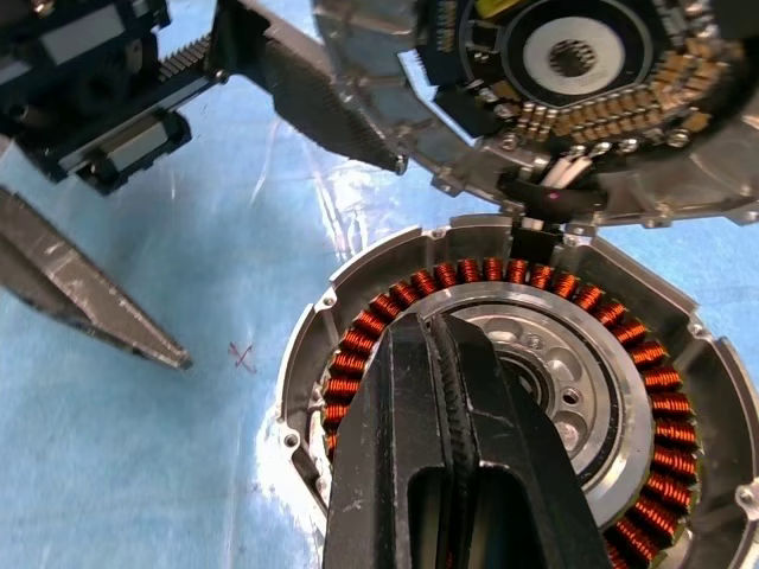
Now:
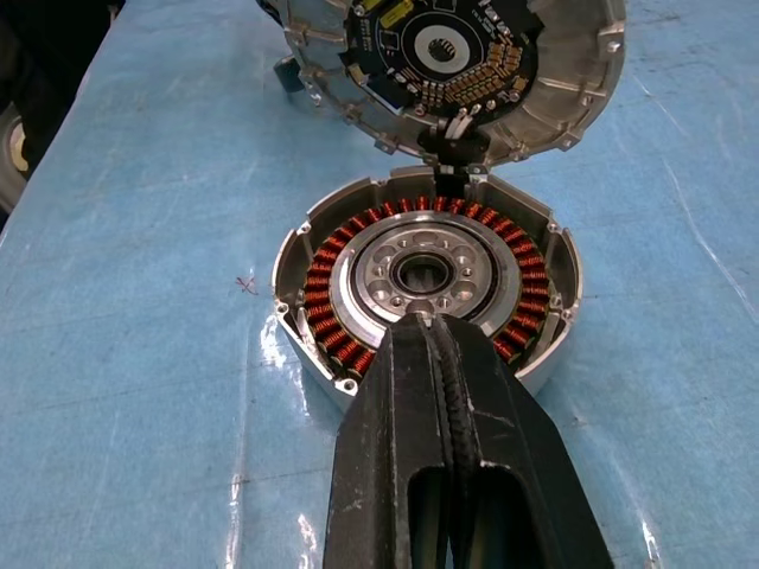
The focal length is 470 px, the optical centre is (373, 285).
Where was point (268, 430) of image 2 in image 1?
out of view
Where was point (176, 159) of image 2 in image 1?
[164, 163]
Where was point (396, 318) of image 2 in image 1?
hidden
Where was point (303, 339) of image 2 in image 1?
[319, 498]
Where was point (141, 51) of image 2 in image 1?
hidden
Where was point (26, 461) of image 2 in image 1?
out of view
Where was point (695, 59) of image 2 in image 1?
out of view
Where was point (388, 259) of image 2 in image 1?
hidden
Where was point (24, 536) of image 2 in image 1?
out of view
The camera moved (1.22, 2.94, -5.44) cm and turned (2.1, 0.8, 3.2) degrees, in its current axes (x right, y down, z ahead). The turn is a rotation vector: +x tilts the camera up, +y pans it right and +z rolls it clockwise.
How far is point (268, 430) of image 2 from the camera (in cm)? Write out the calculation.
Same point in image 1: out of view, so can't triangulate
Depth by eye ≈ 15.8 cm
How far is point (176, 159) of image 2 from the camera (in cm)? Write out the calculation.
Same point in image 1: (164, 163)
Lens distortion: small
Corrected for the turn = (164, 163) rotated by (-2.1, -0.8, -3.2) degrees = (152, 192)
Shift in y = 192 − 159 = 33 px
Pixels from centre = 192 − 285 = -93 px
Depth = (focal length × move down − pixels from centre × move ahead) / shift = (470 × 2.94 − (-93) × (-5.44)) / 33 = (1381.8 − 505.92) / 33 = 875.88 / 33 = 26.5 cm
